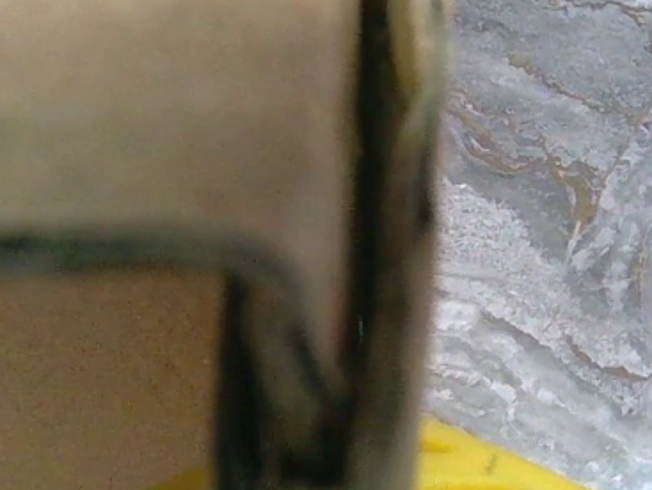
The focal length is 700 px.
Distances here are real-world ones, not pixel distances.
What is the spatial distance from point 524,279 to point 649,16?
0.150 meters

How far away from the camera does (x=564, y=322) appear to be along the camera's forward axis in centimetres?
33.2

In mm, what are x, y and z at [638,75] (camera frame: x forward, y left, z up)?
(338, -158, 85)

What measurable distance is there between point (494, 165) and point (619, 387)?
0.121 meters

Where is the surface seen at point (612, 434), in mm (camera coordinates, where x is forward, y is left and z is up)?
(323, -133, -87)

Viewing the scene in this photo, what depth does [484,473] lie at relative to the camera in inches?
2.93

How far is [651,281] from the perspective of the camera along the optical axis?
327mm

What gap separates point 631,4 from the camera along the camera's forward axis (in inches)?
13.46

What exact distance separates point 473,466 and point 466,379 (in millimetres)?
270

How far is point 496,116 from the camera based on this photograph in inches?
13.72

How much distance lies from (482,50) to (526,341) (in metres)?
0.150

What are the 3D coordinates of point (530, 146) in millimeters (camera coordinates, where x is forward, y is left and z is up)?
(344, -103, 50)

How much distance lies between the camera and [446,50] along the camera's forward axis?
1.171 feet

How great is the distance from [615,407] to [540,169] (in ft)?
0.387

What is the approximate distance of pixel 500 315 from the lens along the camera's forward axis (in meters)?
0.338

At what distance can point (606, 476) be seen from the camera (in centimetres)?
32.2

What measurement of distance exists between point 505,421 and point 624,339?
68 mm

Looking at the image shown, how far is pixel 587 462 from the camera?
32.4cm
